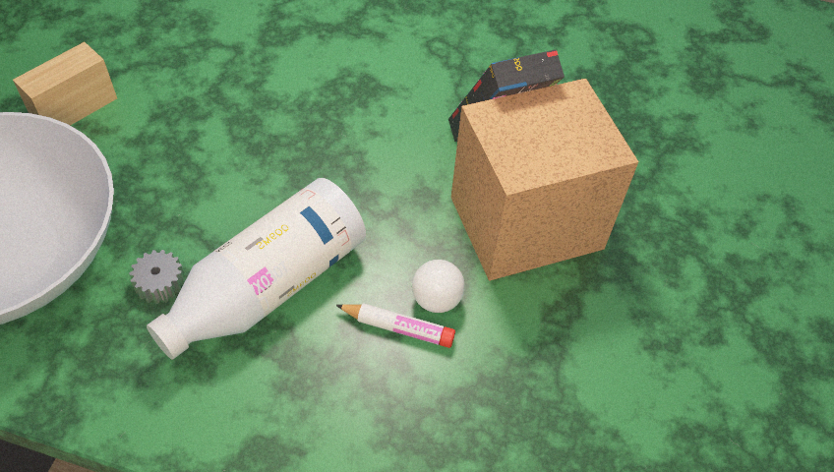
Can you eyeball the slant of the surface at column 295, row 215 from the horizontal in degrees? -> 2
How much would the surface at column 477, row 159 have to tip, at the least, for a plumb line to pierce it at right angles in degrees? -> 90
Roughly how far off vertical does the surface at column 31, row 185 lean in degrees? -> 54
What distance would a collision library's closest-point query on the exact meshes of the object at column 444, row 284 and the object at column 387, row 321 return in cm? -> 0.8
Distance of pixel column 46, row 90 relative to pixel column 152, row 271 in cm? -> 18.9
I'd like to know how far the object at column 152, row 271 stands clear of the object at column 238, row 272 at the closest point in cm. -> 1.6
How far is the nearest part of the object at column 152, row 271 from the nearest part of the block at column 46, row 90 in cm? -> 16.8
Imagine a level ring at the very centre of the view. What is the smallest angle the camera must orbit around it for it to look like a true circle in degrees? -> 35
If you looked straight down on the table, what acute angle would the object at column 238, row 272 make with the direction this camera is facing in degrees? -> 42
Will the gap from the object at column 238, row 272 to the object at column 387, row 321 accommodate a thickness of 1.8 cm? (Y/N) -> Y
